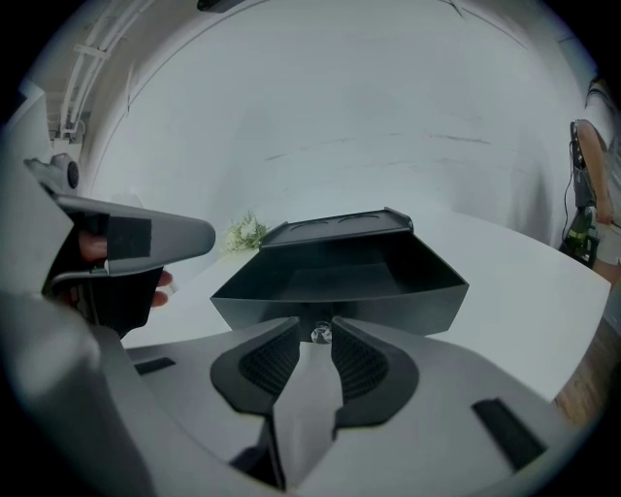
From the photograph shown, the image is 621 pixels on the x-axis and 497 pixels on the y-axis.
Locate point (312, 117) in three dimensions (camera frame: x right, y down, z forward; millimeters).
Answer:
(2, -462, 430)

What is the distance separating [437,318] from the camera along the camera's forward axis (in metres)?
0.105

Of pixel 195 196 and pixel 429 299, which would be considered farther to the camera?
pixel 195 196

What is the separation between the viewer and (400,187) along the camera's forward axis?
0.482 metres

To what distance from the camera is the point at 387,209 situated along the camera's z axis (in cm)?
27.9

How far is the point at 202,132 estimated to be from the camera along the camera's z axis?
0.474 metres

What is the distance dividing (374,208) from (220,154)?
675 mm

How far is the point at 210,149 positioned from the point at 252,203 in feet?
1.082

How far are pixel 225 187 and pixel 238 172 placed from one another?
0.093m

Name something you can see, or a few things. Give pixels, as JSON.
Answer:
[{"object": "small clear knob", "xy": [319, 334]}]

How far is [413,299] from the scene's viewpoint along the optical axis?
10.1 cm

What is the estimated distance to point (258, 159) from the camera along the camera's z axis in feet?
1.667

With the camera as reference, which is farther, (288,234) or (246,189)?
(246,189)

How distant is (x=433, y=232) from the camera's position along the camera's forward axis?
1.086ft

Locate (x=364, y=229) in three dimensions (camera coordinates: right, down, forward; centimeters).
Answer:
(7.7, -2.4, 20.9)

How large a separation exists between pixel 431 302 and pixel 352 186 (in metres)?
0.488

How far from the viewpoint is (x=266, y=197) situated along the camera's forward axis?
0.561 meters

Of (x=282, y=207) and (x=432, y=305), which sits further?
(x=282, y=207)
